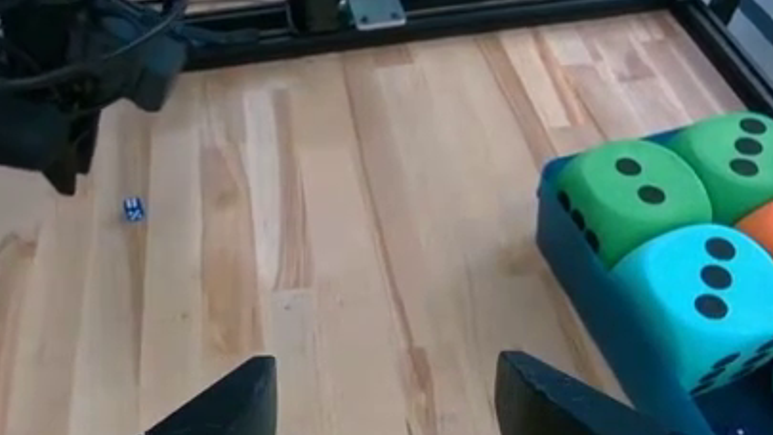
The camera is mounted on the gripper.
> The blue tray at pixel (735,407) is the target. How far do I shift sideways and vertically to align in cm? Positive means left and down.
[-23.6, 15.3]
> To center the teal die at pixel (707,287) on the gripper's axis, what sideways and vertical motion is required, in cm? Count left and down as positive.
[-19.7, 7.0]
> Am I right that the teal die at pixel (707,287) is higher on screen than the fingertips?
yep
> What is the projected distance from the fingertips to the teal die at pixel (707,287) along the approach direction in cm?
23.2
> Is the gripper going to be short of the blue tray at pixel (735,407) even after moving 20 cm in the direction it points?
yep
